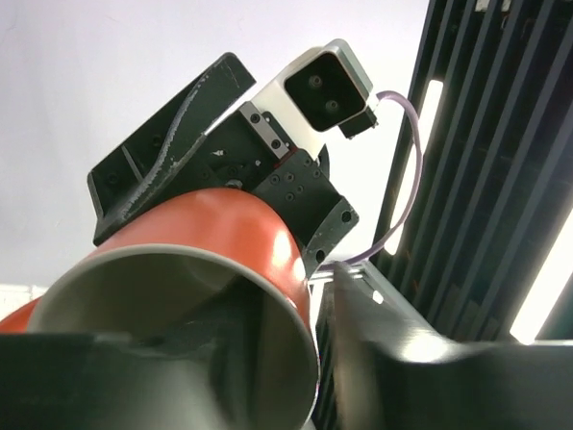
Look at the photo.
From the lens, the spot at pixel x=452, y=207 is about 225.3 centimetres away.
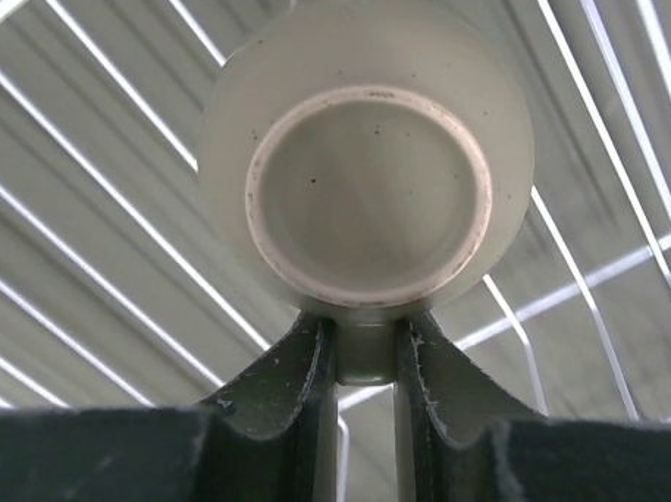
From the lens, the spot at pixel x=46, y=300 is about 24.7 centimetres away.
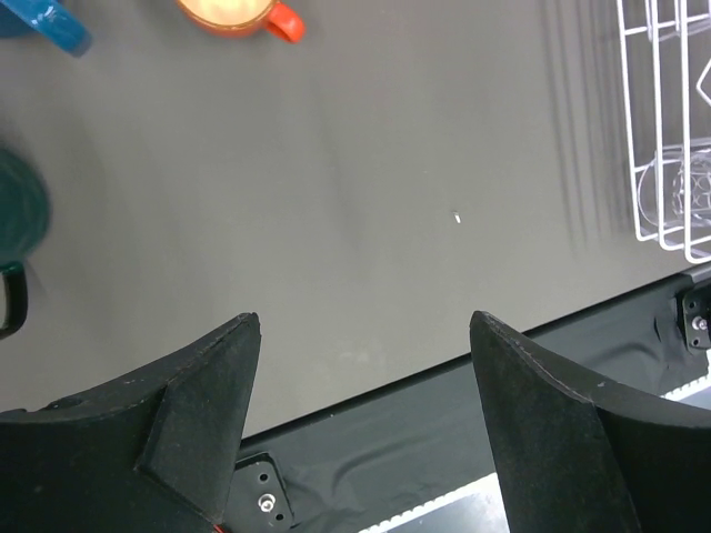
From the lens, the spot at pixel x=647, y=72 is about 36.7 centimetres away.
